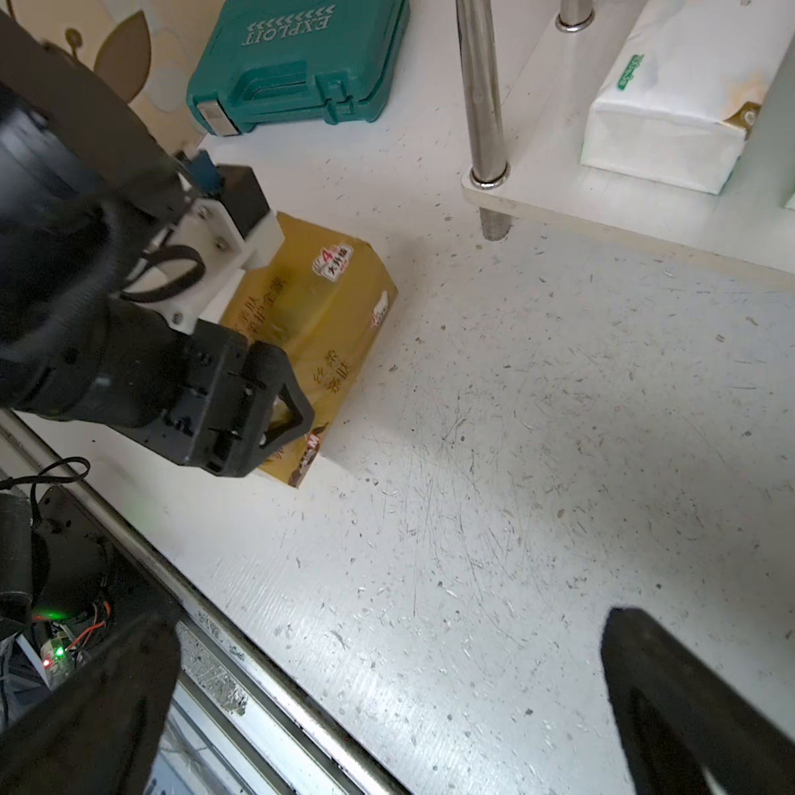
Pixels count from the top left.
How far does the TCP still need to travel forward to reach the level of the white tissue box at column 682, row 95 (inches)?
Estimated 9.7 in.

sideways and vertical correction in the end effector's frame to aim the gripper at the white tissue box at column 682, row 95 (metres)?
Move the gripper 0.176 m right and 0.116 m up.

